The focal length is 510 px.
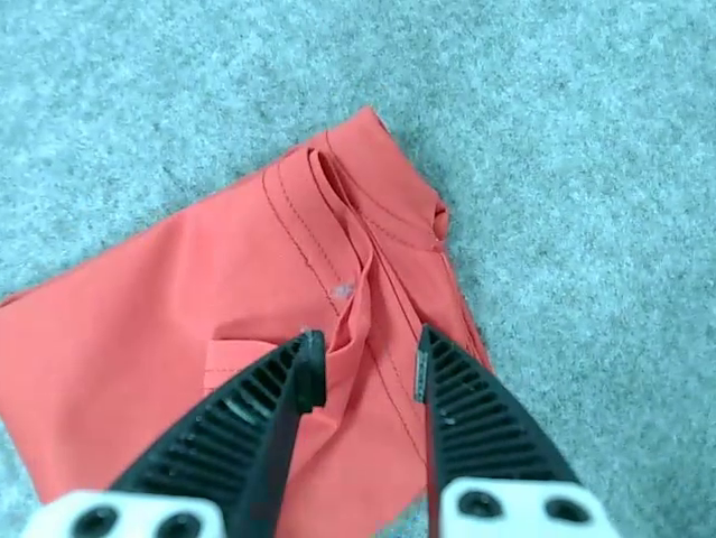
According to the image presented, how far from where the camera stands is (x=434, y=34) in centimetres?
22.7

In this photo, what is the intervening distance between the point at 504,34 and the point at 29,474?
0.275 meters

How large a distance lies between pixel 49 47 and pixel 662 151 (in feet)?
0.893

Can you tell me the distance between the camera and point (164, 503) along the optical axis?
72 mm

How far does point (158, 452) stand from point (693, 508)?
9.22 inches

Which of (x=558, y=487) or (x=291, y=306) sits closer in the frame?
(x=558, y=487)

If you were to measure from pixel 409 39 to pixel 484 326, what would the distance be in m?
0.130

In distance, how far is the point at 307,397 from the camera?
0.121 m

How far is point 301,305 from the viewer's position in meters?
0.200

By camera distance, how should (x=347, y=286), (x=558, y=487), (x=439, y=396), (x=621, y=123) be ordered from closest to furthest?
(x=558, y=487)
(x=439, y=396)
(x=347, y=286)
(x=621, y=123)

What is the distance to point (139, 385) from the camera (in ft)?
0.663

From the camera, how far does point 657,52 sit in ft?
0.770

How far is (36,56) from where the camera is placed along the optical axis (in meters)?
0.214

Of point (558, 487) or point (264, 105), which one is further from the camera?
point (264, 105)

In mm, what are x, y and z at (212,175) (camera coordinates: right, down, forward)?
(-62, -40, 215)

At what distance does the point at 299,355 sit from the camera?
0.121 m

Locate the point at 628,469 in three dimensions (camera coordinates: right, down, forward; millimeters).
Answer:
(114, 85, 220)

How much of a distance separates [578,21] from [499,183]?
0.276ft

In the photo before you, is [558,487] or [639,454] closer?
[558,487]

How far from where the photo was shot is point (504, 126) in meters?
0.226

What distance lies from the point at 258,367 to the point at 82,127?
16.0 centimetres

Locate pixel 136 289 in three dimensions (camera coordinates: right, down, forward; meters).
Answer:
(-0.089, 0.008, 0.203)

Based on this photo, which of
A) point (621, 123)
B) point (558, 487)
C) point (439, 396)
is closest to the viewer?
point (558, 487)
